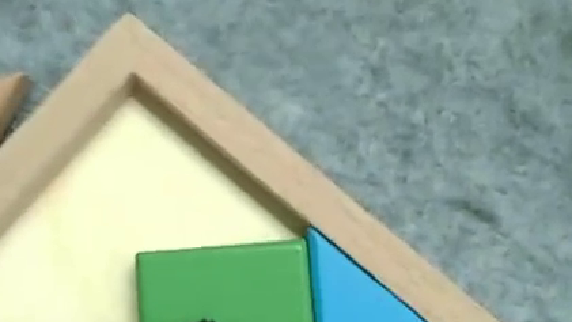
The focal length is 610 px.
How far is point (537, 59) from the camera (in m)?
0.139
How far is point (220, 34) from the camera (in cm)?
13.8
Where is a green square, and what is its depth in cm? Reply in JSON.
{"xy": [252, 287], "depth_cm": 12.4}
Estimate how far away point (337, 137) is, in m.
0.137
